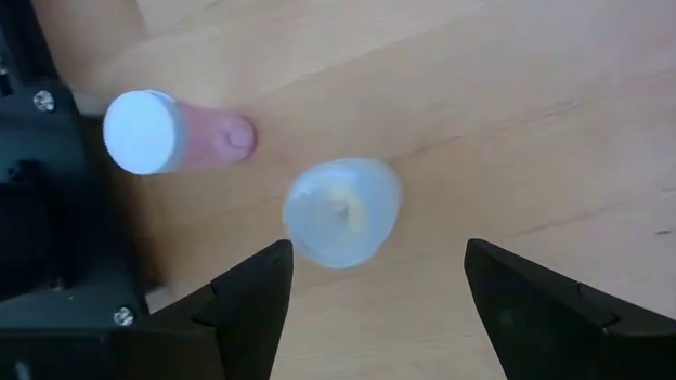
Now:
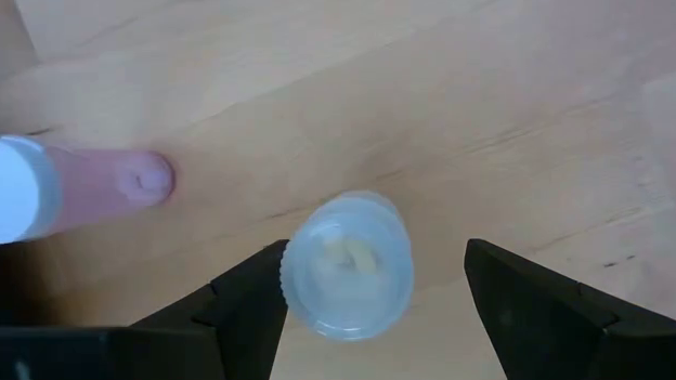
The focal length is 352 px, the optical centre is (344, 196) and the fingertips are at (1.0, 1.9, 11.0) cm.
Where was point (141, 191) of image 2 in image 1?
[230, 147]
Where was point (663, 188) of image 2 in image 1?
out of view
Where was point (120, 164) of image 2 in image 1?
[215, 122]
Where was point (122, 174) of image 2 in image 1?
[216, 131]
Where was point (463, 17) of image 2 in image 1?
out of view
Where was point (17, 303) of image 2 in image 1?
[121, 240]
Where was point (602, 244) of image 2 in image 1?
[657, 212]
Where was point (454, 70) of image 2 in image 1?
[518, 44]
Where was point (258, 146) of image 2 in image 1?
[330, 112]
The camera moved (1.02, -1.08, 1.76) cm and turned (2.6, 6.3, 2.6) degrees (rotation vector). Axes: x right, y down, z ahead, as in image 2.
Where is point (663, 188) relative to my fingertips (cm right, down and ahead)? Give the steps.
Same point in image 1: out of view, so can't triangulate
Estimated depth ~ 13.0 cm
Right of the camera ~ 12.0 cm
Down from the camera ~ -0.3 cm
From the fingertips = (right, down, depth) - fingertips = (12.0, -0.3, 13.0) - (1.0, 1.9, 11.0) = (11.0, -2.2, 2.0) cm
If I closed now, would that point be between the fingertips? no
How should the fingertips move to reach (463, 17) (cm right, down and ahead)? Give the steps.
Same point in image 1: out of view, so can't triangulate
Estimated depth ~ 13.2 cm
Right of the camera = (x - centre x) * depth / focal length = (463 - 344) * 13.2 / 352 = 4.5 cm
Down from the camera = (y - centre y) * depth / focal length = (17 - 196) * 13.2 / 352 = -6.7 cm
From the fingertips = (right, down, depth) - fingertips = (4.5, -6.7, 13.2) - (1.0, 1.9, 11.0) = (3.5, -8.6, 2.2) cm
If I closed now, would that point be between the fingertips? no
